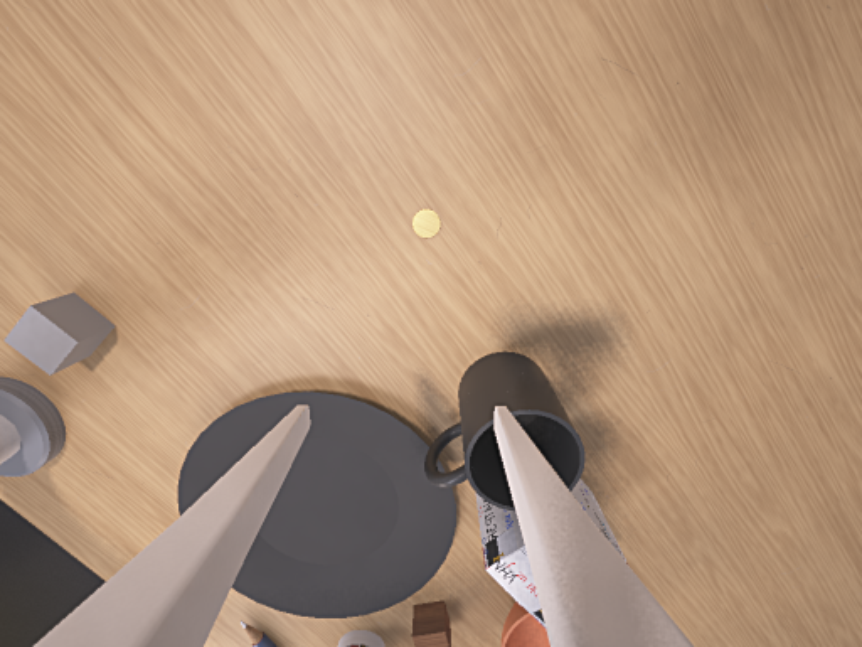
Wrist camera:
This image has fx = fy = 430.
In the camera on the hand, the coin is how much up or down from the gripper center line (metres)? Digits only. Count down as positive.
-0.059
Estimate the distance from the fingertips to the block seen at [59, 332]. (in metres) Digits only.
0.302
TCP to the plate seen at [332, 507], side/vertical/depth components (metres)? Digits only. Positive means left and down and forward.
(0.081, 0.201, 0.190)
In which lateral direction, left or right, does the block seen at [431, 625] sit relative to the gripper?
right
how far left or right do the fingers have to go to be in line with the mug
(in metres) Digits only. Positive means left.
-0.070
